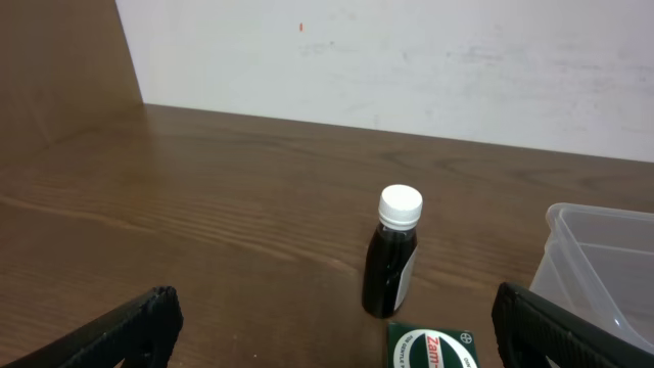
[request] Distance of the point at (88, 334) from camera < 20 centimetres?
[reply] Yes.
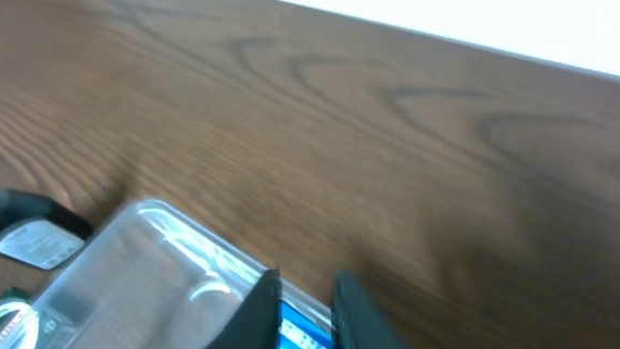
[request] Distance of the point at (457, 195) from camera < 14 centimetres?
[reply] No.
